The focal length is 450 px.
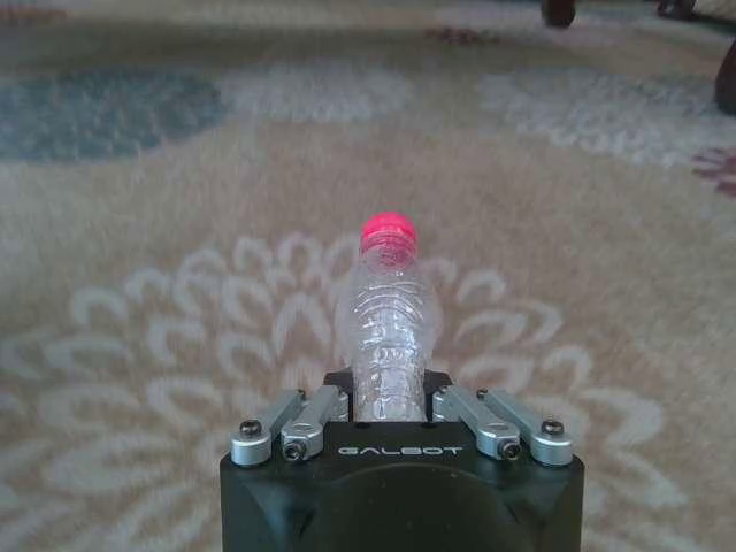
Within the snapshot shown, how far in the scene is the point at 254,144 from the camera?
0.579 metres

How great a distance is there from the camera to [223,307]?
348 mm

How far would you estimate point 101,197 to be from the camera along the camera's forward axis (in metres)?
0.465

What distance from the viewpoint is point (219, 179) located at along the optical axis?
0.502 meters

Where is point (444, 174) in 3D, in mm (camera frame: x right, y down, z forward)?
(98, -126, 541)

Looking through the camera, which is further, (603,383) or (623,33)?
(623,33)

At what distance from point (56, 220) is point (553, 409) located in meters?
0.463

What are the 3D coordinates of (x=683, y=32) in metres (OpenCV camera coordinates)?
(0.935, -0.719, 1.302)

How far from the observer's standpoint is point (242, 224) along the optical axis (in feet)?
1.435

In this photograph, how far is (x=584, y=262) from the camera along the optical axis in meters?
0.417

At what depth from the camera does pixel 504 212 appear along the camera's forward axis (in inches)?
18.83

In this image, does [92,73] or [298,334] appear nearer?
[298,334]

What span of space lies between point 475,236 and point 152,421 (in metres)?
0.319

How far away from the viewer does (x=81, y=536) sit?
0.726 ft

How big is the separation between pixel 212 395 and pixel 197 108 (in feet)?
1.713

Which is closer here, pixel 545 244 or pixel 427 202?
pixel 545 244

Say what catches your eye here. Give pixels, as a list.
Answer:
- clear plastic bottle (385,328)

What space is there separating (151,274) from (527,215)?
1.216 ft
